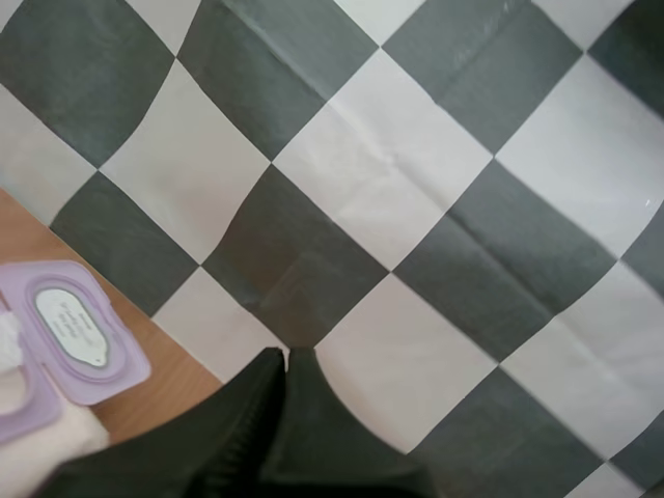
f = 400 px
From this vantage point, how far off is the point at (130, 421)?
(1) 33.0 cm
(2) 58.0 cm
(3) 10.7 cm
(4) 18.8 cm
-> (1)
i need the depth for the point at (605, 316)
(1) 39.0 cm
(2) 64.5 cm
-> (1)
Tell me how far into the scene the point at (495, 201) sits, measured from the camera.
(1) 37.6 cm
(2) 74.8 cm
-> (1)
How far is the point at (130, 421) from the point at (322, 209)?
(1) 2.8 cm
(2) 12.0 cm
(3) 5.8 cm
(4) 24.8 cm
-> (4)
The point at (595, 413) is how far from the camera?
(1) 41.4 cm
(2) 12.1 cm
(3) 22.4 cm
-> (1)
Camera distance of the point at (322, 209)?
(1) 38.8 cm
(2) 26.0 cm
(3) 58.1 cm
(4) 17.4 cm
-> (1)
